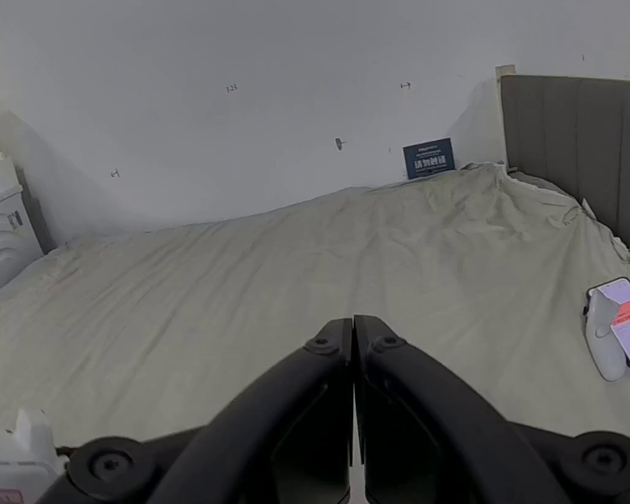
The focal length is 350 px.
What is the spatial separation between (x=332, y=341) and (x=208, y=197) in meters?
1.351

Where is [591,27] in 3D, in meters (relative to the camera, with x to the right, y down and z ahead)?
(1.060, -0.806, 0.839)

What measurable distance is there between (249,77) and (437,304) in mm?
1000

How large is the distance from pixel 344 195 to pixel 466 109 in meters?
0.541

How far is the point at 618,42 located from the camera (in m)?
0.840

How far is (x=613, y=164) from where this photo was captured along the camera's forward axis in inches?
17.96

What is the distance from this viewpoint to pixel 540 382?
0.369 meters

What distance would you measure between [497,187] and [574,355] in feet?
1.948

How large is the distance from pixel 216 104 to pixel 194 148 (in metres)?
0.199

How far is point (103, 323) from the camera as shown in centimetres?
76.0

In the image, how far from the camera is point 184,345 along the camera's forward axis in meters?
0.647

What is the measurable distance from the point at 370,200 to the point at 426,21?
2.139ft

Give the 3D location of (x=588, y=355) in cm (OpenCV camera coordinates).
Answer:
(34.9, 16.2, 36.0)

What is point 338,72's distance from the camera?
3.533ft

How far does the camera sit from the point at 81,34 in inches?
43.07

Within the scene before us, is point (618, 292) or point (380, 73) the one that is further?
point (380, 73)

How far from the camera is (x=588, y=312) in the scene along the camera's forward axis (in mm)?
377

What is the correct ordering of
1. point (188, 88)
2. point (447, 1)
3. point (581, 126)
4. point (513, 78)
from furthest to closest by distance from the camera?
point (188, 88) > point (447, 1) > point (513, 78) > point (581, 126)

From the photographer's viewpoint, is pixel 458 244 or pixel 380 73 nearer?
pixel 458 244

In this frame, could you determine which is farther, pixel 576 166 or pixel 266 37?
pixel 266 37

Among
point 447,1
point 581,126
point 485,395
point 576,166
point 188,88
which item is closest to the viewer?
point 485,395

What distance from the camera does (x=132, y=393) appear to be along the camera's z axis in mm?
544

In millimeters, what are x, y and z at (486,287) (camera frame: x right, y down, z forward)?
(288, 72, 552)
